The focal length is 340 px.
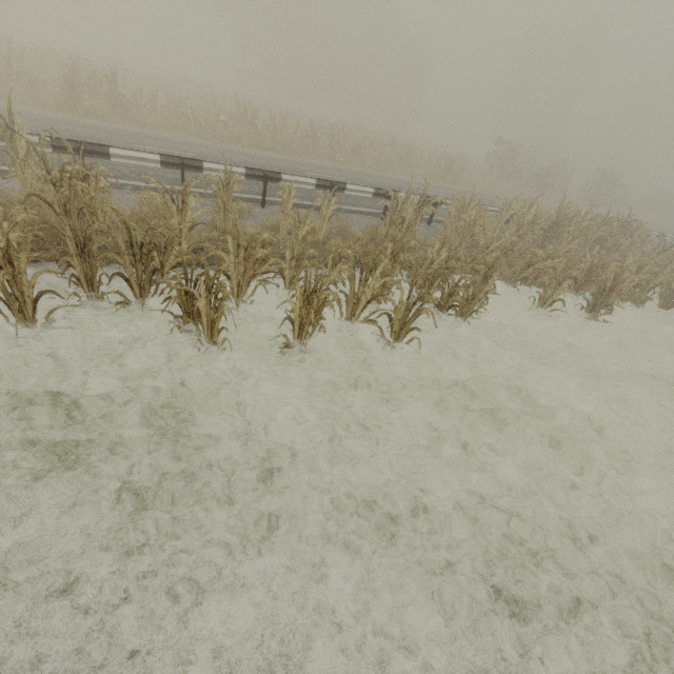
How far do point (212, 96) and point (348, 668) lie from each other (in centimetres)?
3427

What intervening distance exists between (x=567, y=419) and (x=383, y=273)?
4.27 m

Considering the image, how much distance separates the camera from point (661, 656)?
132 inches

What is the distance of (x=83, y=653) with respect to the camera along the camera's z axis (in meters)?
2.49

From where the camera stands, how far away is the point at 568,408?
6.41 metres

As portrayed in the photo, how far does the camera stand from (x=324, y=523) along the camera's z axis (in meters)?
3.64

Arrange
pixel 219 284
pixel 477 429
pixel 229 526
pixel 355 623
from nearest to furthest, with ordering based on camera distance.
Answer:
pixel 355 623, pixel 229 526, pixel 219 284, pixel 477 429

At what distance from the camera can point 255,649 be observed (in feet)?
8.93

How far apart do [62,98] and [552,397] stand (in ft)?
66.3

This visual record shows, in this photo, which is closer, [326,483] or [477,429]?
[326,483]

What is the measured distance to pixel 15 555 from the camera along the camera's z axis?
2850 millimetres

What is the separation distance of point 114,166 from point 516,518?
11269 millimetres

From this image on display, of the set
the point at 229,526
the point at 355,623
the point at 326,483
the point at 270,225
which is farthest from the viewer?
the point at 270,225

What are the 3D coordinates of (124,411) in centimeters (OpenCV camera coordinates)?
(-264, 92, 419)

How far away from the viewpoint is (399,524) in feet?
12.5

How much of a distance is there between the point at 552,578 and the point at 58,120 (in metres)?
17.0

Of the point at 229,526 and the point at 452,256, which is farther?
the point at 452,256

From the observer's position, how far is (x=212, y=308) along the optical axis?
462 centimetres
